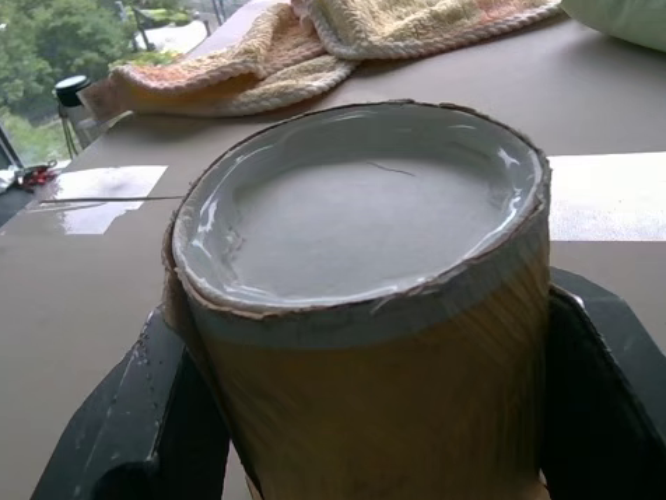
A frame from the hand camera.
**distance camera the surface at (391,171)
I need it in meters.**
0.087

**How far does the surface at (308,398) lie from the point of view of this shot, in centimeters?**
6.4

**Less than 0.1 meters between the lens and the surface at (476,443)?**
yes

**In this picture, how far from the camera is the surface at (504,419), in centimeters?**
7.0

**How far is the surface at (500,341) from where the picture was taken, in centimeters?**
6.5

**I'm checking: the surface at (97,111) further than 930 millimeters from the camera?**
no

